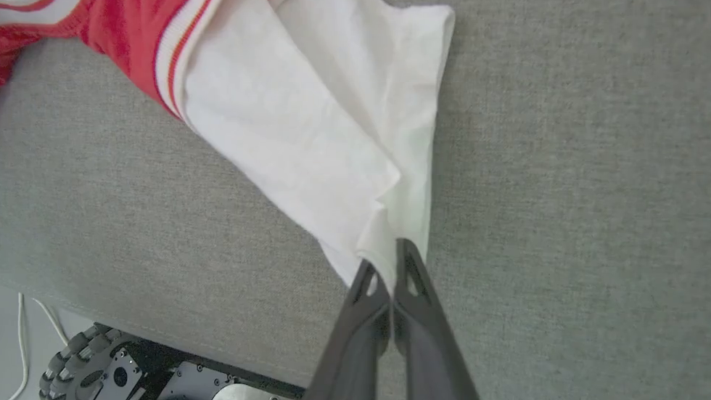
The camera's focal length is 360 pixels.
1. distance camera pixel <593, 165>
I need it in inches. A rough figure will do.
4 in from the camera.
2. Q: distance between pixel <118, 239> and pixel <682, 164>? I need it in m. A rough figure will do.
About 0.25 m, straight-line.
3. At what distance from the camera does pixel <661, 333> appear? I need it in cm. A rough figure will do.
I'd say 11 cm.
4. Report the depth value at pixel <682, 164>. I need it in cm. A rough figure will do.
The depth is 10 cm.
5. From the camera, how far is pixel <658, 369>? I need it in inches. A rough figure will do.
Somewhere near 4 in.
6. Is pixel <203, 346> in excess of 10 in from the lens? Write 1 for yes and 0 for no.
0
